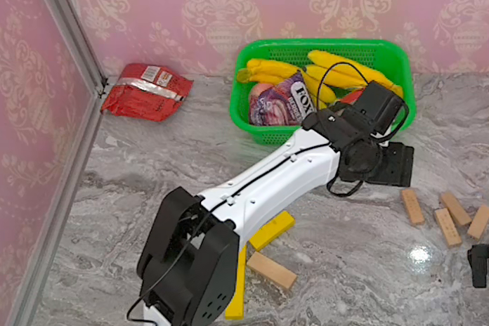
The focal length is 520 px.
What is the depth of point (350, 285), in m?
0.92
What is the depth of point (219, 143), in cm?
111.4
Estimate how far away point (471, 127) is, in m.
1.15
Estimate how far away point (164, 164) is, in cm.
108.3
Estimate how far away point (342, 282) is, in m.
0.92
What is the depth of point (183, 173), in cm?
106.4
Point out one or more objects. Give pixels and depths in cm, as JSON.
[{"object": "wooden block right two", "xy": [458, 213], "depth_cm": 99.5}]
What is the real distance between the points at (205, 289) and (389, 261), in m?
0.51
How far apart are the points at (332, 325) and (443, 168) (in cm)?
39.6
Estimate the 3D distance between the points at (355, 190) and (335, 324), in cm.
24.7
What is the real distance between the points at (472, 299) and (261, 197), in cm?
52.4
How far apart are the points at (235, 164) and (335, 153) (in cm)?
49.6
